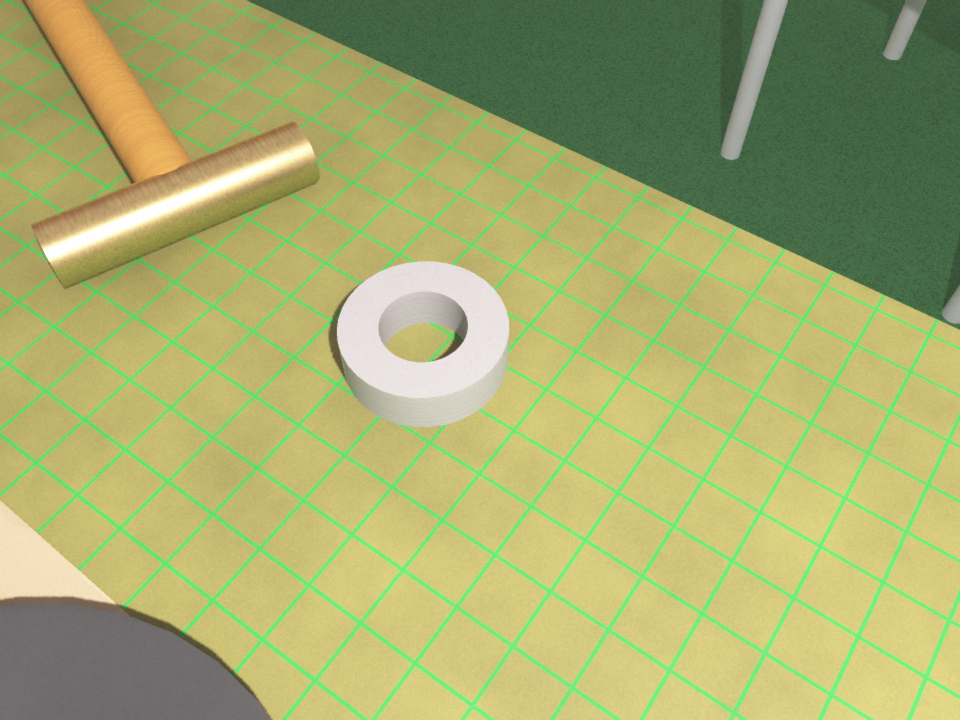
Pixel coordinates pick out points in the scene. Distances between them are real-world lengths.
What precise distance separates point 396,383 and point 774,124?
1.191m

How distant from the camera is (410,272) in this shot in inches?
13.10

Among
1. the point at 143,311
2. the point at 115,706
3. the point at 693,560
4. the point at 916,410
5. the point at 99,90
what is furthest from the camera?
the point at 99,90

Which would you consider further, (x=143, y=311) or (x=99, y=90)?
(x=99, y=90)

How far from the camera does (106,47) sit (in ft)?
1.325

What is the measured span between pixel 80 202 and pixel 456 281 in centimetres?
17.3

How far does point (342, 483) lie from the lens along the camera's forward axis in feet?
0.994

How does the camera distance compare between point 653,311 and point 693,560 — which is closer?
point 693,560

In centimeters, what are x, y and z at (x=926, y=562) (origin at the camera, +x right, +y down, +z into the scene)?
(14.4, 6.5, 28.7)

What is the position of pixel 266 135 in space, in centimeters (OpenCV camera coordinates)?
(-8.8, -9.2, 36.6)

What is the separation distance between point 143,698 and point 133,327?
0.147 m

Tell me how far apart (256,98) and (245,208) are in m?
0.082

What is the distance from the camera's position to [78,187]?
0.385 metres

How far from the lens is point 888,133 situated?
132.6 cm

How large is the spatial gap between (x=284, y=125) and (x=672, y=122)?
106.7 centimetres

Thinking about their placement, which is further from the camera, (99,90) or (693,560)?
(99,90)

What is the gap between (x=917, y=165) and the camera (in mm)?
1286

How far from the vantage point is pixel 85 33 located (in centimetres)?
40.7

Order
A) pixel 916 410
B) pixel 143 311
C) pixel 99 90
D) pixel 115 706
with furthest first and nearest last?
pixel 99 90 → pixel 143 311 → pixel 916 410 → pixel 115 706

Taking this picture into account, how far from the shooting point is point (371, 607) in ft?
0.912

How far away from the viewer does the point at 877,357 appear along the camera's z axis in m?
0.334

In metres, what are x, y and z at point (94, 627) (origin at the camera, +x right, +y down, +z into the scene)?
(-0.110, 0.076, 0.253)

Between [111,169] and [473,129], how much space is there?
0.529 feet
